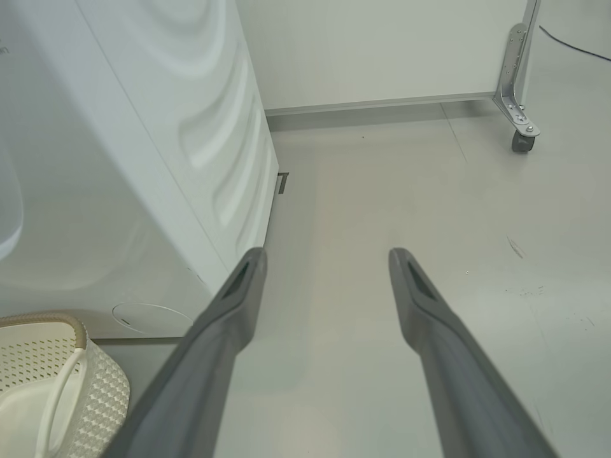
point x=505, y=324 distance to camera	44.5 centimetres
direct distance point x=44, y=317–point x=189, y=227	24.4 centimetres
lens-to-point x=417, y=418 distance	37.5 centimetres
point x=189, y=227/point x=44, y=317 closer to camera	point x=189, y=227
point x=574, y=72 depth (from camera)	98.9 centimetres
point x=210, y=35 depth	43.8 centimetres
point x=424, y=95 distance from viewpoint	81.9 centimetres
